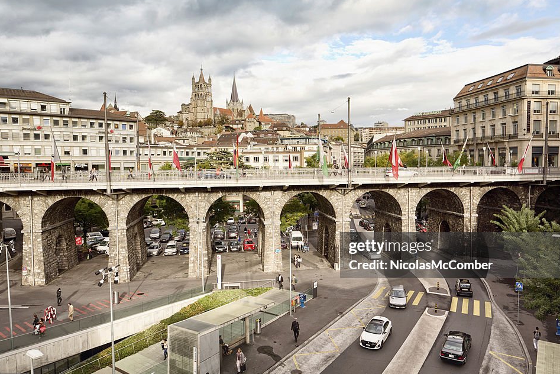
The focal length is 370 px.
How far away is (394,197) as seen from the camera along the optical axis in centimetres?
4518

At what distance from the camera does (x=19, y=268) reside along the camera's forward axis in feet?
148

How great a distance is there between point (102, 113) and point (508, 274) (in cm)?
7735

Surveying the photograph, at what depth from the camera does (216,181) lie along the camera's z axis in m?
39.4

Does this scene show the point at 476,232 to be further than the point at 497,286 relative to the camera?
Yes

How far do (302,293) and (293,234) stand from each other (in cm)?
2325

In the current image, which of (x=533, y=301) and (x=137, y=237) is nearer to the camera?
(x=533, y=301)

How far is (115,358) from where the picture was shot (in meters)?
25.3

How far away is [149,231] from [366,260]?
4660 centimetres

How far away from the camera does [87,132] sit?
72.8 meters

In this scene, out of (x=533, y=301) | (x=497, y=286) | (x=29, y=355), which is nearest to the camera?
(x=29, y=355)

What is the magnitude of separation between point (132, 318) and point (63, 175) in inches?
692

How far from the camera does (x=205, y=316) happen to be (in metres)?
23.5

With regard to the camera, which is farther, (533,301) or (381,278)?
(381,278)

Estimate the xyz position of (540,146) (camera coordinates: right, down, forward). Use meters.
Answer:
(43.69, -6.78, 62.29)

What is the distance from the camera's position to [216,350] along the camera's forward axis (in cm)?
2202

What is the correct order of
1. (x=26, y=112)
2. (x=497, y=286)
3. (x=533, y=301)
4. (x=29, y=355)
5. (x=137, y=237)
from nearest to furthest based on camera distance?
(x=29, y=355)
(x=533, y=301)
(x=497, y=286)
(x=137, y=237)
(x=26, y=112)

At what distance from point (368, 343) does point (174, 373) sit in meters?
12.6

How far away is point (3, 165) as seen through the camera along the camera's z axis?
4364 centimetres

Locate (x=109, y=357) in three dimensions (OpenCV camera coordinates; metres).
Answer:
(-11.19, 11.21, 24.45)

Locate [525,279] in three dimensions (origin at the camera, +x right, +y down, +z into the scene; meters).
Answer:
(17.77, 6.64, 26.83)

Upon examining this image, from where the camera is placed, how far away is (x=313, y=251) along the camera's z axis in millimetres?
55215

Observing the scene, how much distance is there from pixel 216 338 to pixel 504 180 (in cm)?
3943
